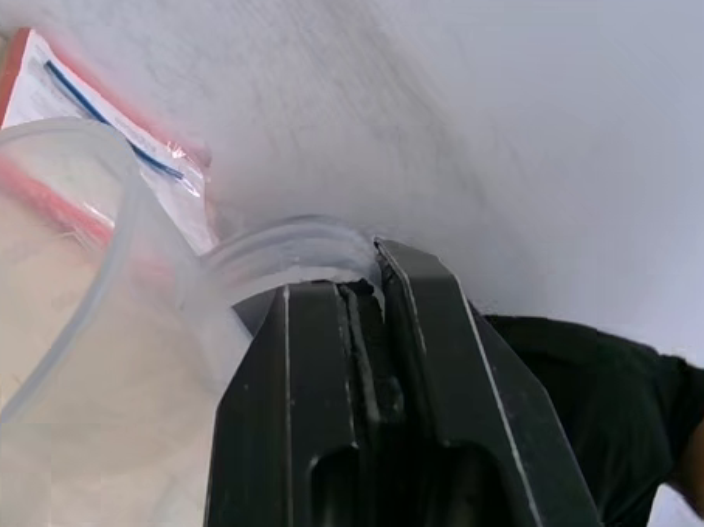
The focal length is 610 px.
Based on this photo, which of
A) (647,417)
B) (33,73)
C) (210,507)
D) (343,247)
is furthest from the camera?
(647,417)

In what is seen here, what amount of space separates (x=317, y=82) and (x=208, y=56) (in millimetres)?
116

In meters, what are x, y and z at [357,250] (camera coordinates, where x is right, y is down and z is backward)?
(0.001, -0.002, -0.087)

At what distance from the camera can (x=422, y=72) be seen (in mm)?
665

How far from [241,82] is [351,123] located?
0.14 m

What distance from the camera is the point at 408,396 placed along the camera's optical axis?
0.06 meters

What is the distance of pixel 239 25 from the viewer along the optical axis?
56.6 centimetres

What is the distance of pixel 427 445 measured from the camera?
61mm

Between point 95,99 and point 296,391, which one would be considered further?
point 95,99

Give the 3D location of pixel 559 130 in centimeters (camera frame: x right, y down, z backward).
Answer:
(26.0, -16.7, -79.9)

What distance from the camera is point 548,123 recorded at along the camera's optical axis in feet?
2.58

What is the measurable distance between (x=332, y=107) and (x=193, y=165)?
0.17 m

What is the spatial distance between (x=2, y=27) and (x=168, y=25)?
14.8cm

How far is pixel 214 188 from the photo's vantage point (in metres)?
0.72

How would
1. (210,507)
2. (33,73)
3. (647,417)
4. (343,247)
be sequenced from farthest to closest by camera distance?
1. (647,417)
2. (33,73)
3. (343,247)
4. (210,507)

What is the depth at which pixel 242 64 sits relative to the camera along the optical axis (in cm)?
60.0

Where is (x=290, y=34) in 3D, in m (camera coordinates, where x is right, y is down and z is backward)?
(-0.059, -0.218, -0.587)

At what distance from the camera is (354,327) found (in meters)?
0.07

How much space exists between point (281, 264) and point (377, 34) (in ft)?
1.86

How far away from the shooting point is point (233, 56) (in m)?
0.59

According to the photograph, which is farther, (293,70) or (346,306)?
(293,70)

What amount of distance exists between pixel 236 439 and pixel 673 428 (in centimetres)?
98.2
